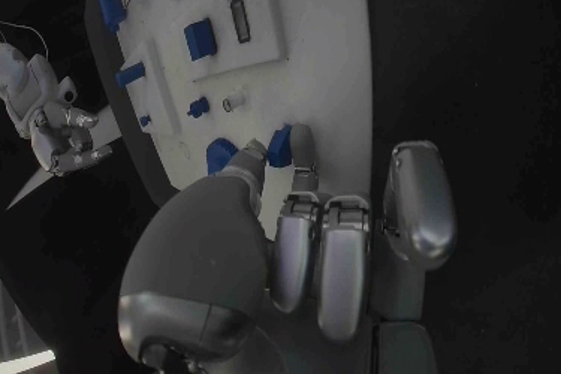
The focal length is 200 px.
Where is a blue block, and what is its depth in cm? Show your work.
Pixel: (201, 38)
Endpoints: (195, 22), (206, 56)
Size in pixels = sqrt((206 - 195)**2 + (56 - 22)**2) = 36 px
Physical size ~ 2.2 cm
Distance from the camera = focal length * physical size / size in pixels = 200 * 2.2 / 36 = 12.2 cm
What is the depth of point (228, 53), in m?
0.139
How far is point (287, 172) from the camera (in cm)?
16.4
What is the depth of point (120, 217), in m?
1.078
